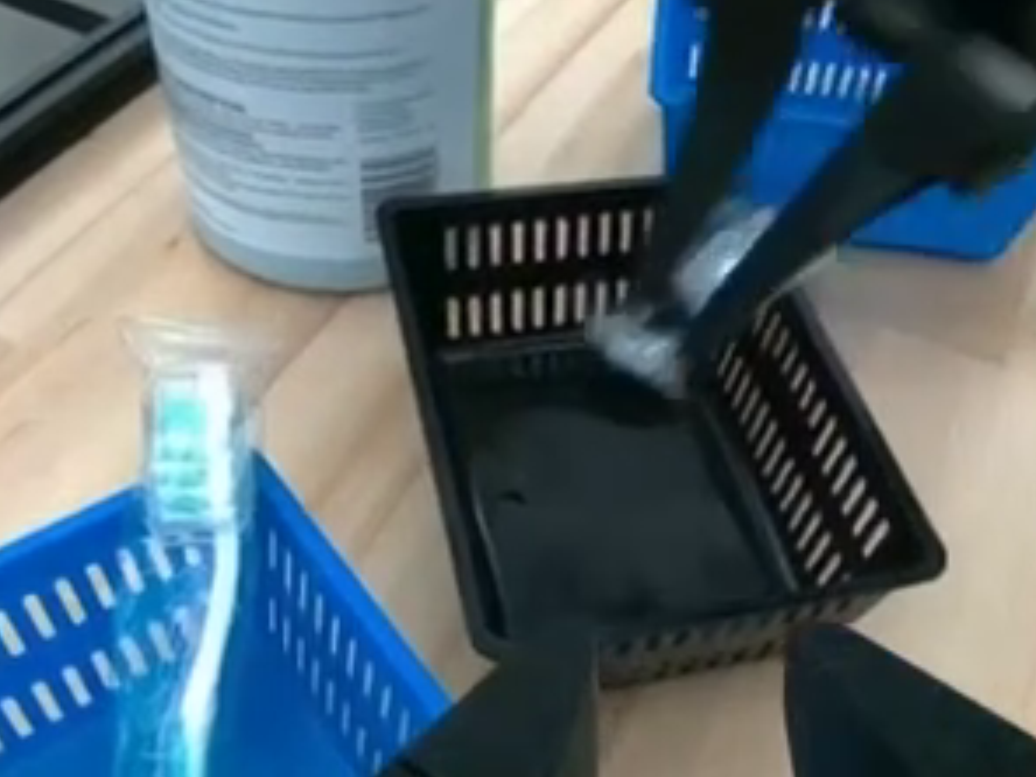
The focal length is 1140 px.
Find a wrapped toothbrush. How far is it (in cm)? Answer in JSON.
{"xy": [183, 589], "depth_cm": 23.3}
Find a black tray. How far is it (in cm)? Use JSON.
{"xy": [656, 488], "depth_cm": 33.4}
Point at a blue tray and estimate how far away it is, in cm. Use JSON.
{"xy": [29, 698], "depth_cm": 26.0}
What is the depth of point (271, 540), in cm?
25.8
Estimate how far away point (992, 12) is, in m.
0.212
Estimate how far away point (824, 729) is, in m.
0.091
